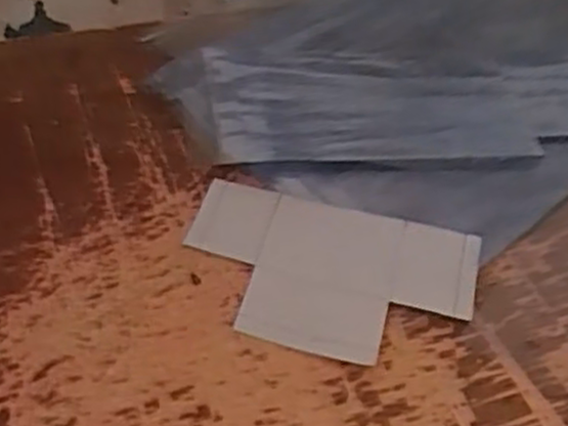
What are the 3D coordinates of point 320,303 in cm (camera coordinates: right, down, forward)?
(2.0, 5.0, 44.7)

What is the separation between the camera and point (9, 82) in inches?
21.85

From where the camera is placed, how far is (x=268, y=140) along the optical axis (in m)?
0.522

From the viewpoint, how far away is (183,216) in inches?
19.00

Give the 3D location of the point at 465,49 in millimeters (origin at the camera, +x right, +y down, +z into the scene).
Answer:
(142, -130, 615)

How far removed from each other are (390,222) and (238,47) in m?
0.190

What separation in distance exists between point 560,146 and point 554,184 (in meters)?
0.039

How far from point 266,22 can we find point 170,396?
331mm

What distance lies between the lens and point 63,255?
453 mm

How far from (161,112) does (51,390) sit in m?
0.222

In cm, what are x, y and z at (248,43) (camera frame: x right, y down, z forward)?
(-2.8, -13.0, 58.8)

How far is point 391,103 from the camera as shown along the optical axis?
0.555m

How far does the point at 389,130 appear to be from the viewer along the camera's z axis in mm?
537

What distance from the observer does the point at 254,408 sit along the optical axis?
15.93 inches

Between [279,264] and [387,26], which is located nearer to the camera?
[279,264]

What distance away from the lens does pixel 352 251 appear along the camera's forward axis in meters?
0.470

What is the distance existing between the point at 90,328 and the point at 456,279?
8.17 inches

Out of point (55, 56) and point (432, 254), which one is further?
point (55, 56)

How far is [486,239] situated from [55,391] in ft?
0.887

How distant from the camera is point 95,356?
0.411 meters
